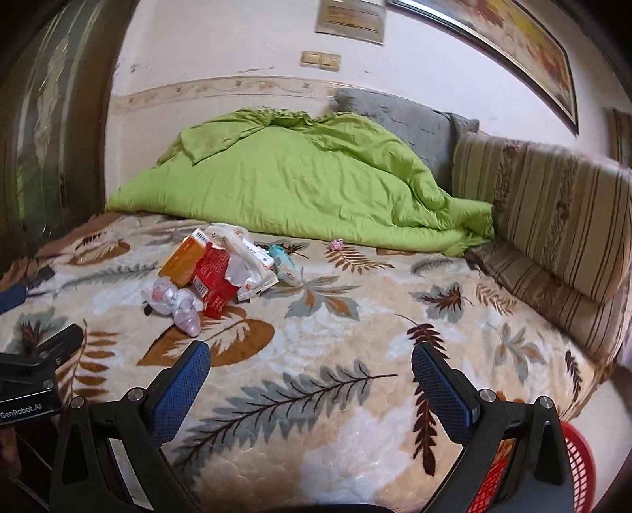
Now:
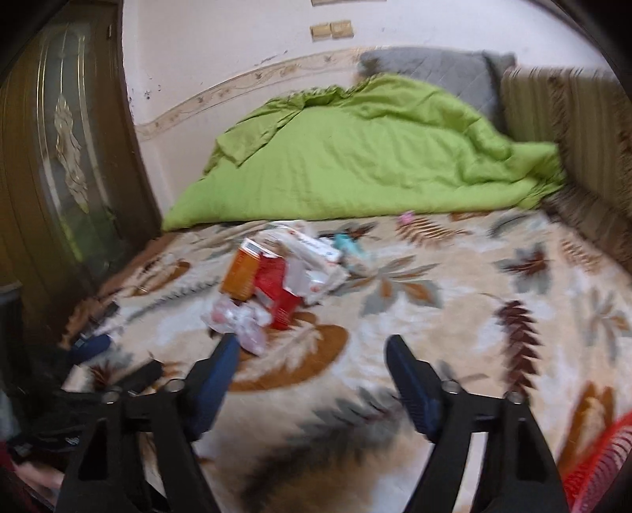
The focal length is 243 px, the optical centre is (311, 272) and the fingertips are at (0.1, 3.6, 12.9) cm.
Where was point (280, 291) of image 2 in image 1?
[219, 281]
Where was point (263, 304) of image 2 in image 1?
[198, 293]
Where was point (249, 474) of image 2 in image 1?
[182, 444]
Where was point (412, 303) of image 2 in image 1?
[333, 313]
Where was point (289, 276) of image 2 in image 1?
[229, 270]
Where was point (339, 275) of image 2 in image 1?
[271, 279]
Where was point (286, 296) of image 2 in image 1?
[224, 287]
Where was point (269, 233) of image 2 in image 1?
[217, 229]
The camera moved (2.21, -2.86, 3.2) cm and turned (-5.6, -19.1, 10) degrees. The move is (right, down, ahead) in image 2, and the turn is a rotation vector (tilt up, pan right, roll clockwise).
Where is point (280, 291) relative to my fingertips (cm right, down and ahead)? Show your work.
Match in image 1: (219, 281)
Lens distortion: too large to triangulate
Depth by eye ≈ 28.8 cm
Right of the camera = (x − centre x) × depth ÷ focal length = (280 − 311) × 28.8 ÷ 243 = -3.7 cm
Down from the camera = (y − centre y) × depth ÷ focal length = (291 − 272) × 28.8 ÷ 243 = 2.3 cm
Offset = (right, down, depth) − fingertips = (-3.7, 2.3, 28.8) − (0.1, 3.6, 12.9) = (-3.8, -1.3, 15.9) cm
Between the fingers? no
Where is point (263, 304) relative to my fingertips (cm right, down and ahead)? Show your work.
Match in image 1: (198, 293)
Lens distortion: too large to triangulate
Depth by eye ≈ 30.4 cm
Right of the camera ≈ -6.2 cm
Down from the camera ≈ 4.1 cm
Offset = (right, down, depth) − fingertips = (-6.2, 4.1, 30.4) − (0.1, 3.6, 12.9) = (-6.3, 0.5, 17.5) cm
Between the fingers? no
